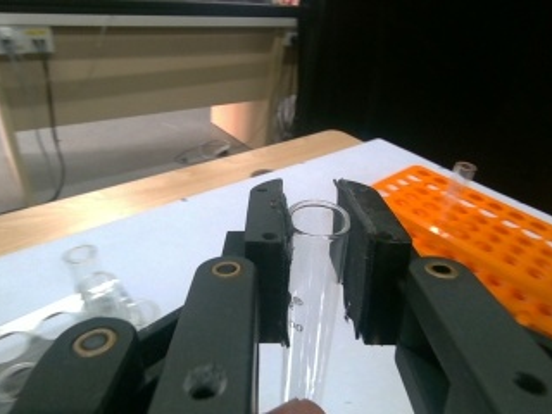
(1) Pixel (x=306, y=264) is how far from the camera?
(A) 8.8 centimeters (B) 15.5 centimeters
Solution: A
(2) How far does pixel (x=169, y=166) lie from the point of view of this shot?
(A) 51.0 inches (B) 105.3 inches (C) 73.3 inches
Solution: C
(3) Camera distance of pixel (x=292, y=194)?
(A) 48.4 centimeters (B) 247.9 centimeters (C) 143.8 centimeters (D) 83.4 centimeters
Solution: A
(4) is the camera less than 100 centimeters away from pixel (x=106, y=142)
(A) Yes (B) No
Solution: B
